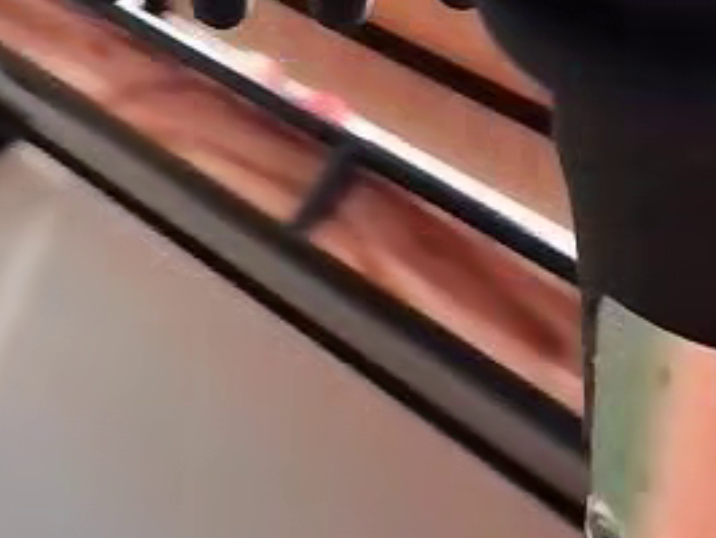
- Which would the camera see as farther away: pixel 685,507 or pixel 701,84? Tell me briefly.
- Between pixel 685,507 and pixel 701,84, the one lying at greater depth is pixel 685,507.
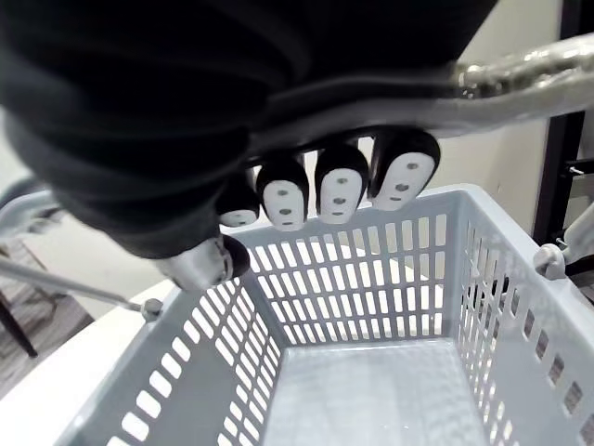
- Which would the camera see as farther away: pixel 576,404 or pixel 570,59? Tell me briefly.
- Between pixel 576,404 and pixel 570,59, the one lying at greater depth is pixel 576,404.
